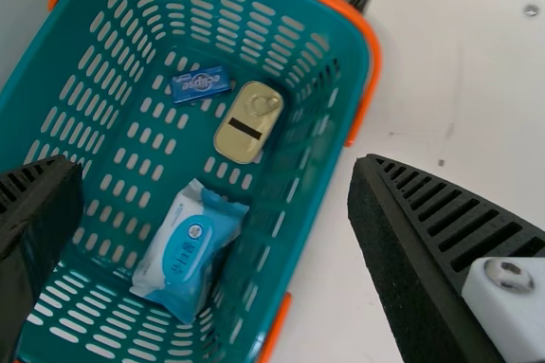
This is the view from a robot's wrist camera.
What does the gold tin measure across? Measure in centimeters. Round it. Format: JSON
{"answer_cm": 6}
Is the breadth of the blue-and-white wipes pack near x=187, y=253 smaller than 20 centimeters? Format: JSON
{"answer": true}
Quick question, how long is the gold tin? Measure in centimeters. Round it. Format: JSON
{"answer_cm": 10}
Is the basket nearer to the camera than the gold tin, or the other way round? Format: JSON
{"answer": "basket"}
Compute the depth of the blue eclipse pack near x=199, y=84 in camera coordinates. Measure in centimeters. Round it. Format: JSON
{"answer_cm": 48}
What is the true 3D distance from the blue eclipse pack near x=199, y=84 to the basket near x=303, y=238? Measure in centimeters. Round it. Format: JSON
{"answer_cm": 27}
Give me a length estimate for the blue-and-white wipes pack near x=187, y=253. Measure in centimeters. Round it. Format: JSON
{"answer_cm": 14}
